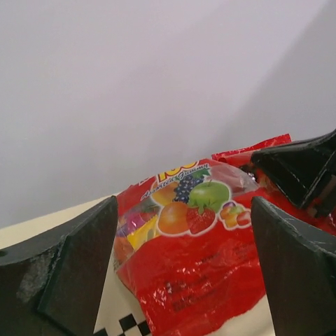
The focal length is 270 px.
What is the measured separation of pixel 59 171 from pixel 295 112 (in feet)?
1.712

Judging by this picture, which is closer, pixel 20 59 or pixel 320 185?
pixel 320 185

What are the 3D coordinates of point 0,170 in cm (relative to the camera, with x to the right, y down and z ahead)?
(-26.8, 0.5, 45.4)

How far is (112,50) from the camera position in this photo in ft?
1.360

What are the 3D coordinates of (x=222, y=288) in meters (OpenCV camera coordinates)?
(0.041, 0.091, 0.202)

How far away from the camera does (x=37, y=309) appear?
0.238ft

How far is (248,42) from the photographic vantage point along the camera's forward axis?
1.602ft

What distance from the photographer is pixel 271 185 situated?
0.290 m

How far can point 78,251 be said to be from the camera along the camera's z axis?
0.098 metres

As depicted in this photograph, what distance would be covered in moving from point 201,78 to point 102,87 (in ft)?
0.574

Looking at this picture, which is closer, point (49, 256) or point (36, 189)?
point (49, 256)

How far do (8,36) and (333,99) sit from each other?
67.0 centimetres

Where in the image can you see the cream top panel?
(44, 225)

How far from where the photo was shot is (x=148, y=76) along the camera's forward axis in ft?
1.496

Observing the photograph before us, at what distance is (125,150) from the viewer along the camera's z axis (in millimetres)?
515

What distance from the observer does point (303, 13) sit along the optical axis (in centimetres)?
49.8

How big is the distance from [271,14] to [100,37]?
0.304 metres

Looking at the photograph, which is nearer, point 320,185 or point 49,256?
point 49,256
